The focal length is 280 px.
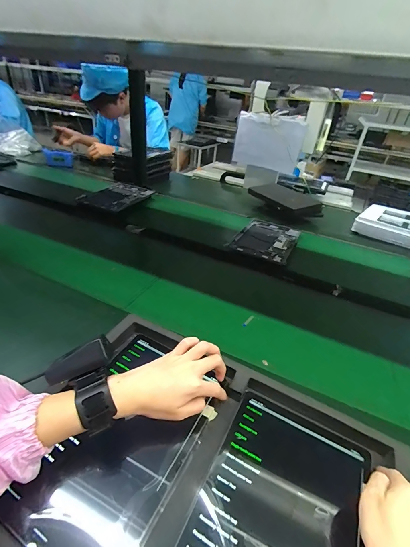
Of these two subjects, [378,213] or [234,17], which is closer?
[234,17]

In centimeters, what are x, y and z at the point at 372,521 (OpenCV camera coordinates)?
(14.7, 21.8, 24.8)

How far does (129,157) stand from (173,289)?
2.647ft

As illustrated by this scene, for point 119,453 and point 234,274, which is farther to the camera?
point 234,274

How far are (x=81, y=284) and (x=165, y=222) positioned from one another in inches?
18.33

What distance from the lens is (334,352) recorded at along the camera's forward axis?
0.532 metres

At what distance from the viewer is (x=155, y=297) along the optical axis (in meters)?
0.606

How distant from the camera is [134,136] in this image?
3.626 ft

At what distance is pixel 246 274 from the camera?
0.735 m

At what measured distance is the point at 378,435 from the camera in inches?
13.85

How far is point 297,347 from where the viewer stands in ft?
1.816

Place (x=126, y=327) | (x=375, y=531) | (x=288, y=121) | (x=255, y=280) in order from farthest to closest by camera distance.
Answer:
(x=288, y=121), (x=255, y=280), (x=126, y=327), (x=375, y=531)

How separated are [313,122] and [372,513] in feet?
4.759

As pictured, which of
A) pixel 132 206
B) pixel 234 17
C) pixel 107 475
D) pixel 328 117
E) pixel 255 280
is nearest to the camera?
pixel 234 17

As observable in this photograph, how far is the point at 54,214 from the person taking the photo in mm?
935

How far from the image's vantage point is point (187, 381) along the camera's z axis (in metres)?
0.330

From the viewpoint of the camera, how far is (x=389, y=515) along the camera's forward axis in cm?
25.1

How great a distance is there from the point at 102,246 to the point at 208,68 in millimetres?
648

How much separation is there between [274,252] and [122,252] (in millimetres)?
533

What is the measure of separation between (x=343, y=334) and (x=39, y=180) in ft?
3.974

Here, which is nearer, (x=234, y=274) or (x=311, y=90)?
(x=234, y=274)

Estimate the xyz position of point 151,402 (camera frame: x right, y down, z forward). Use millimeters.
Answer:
(-60, 145, 318)

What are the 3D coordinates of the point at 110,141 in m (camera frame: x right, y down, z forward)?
(-0.566, -0.784, 1.684)
